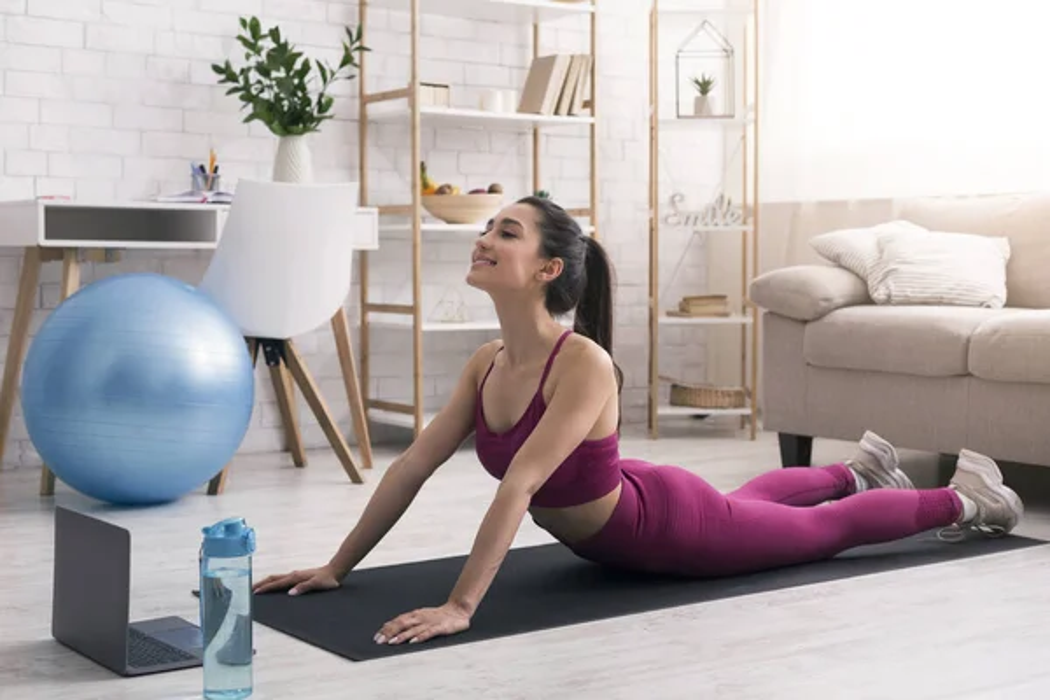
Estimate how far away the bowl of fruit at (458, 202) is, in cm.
510.5
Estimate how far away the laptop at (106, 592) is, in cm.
236.5
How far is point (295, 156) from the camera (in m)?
4.71
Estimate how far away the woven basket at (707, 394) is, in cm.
554.3
